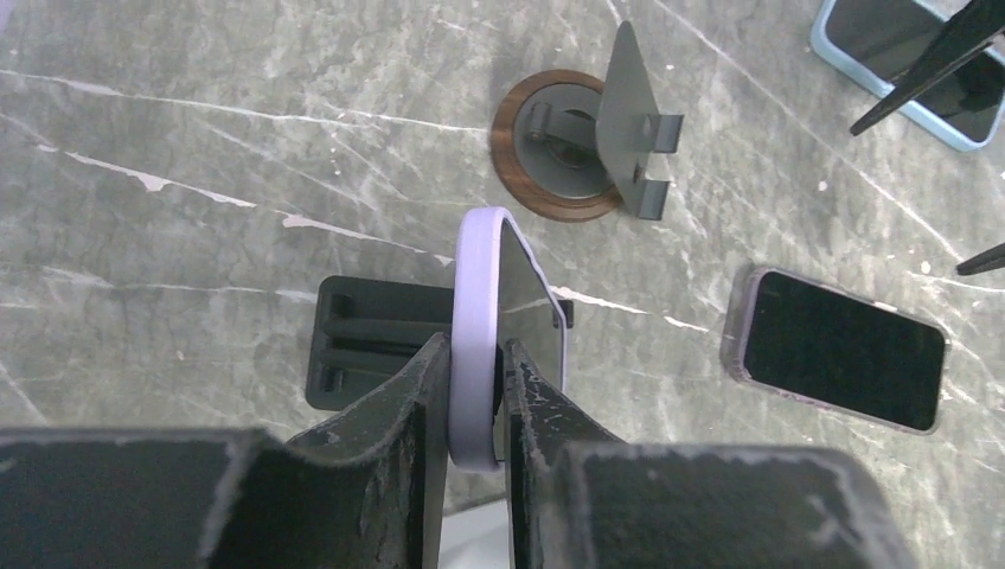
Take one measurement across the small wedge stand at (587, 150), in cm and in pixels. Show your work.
True size ≈ 9.9 cm
Endpoints: (512, 193), (658, 111)
Size in pixels = √((658 - 512)² + (193 - 111)²) = 167 px
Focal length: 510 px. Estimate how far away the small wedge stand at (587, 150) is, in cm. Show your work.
Distance from the camera = focal length · true size / size in pixels = 510 · 9.9 / 167 = 30.2 cm
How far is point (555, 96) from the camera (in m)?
0.301
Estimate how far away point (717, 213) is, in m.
0.326
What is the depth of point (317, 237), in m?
0.278
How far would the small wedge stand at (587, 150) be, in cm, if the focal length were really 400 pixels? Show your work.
Distance from the camera = focal length · true size / size in pixels = 400 · 9.9 / 167 = 23.7 cm
